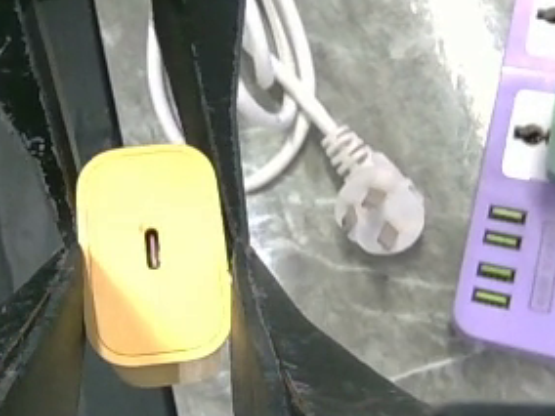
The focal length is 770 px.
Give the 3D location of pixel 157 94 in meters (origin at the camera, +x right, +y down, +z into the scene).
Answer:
(-0.058, -0.054, 0.361)

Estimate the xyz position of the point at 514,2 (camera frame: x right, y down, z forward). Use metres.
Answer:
(0.092, -0.081, 0.311)

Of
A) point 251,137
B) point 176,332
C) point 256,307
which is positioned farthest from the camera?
point 251,137

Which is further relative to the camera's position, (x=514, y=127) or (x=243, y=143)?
(x=243, y=143)

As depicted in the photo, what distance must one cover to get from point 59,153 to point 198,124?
0.030 metres

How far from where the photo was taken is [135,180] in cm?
14.7

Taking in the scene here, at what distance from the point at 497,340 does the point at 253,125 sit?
141mm

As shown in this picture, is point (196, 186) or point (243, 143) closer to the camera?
point (196, 186)

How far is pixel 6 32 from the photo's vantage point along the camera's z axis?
13.5 cm

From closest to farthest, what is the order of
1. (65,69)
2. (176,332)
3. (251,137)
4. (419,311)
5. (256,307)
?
1. (256,307)
2. (176,332)
3. (419,311)
4. (251,137)
5. (65,69)

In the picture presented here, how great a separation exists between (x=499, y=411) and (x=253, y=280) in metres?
0.091

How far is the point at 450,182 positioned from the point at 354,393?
0.256 m

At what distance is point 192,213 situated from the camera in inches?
5.75

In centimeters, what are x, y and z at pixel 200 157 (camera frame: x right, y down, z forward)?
(-1.5, -1.0, 15.0)

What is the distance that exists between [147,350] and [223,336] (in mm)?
14

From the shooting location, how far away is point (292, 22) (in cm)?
34.4

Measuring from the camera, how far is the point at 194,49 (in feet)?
0.484

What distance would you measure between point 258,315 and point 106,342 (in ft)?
0.130

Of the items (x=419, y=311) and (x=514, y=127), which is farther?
(x=419, y=311)

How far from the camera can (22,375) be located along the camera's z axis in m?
0.087

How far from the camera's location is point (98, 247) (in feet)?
0.468

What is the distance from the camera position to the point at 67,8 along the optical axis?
0.390 m

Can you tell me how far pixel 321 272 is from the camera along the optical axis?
332mm
